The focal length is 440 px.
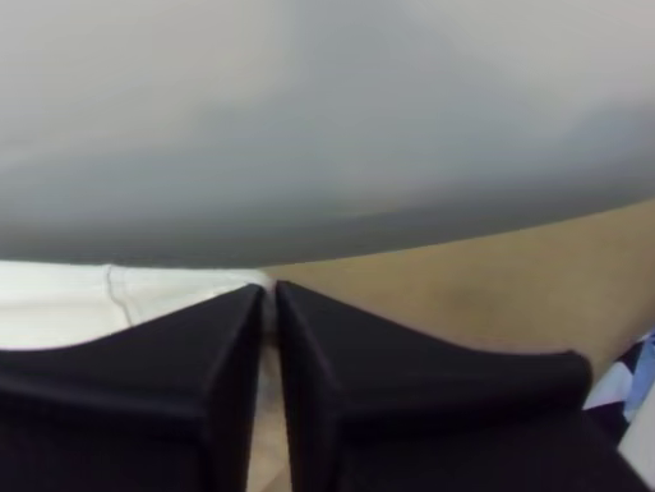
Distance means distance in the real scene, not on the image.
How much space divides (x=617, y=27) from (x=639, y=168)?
0.170m

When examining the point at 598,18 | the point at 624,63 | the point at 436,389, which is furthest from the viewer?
the point at 624,63

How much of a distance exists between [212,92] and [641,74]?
31.1 centimetres

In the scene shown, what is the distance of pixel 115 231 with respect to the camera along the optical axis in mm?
309

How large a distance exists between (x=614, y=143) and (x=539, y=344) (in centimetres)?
19.6

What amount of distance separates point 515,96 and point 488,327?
14.6cm

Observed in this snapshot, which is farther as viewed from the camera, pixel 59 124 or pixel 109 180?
pixel 109 180

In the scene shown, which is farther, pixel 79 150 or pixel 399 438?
pixel 79 150

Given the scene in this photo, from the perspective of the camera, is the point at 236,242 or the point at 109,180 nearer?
the point at 109,180

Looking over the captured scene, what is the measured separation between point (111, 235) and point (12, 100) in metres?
0.134

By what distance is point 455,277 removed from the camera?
0.870 feet

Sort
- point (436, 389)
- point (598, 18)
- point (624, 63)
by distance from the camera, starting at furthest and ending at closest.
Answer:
point (624, 63) > point (598, 18) > point (436, 389)

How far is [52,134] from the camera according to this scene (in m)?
0.233

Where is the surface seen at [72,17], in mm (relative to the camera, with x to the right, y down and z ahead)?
(-131, -115, 175)

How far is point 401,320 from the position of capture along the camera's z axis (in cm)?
25.6

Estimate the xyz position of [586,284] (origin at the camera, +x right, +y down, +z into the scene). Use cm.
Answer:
(16.5, 3.0, 24.5)

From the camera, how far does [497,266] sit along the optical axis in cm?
26.4

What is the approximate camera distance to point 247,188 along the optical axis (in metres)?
0.290

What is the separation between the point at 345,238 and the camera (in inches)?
13.58

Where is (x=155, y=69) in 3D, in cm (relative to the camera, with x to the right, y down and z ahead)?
(-9.3, -9.4, 21.1)

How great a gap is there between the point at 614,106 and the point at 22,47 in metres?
0.406

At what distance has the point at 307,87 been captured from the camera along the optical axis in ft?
0.768

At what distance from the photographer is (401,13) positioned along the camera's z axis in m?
0.204
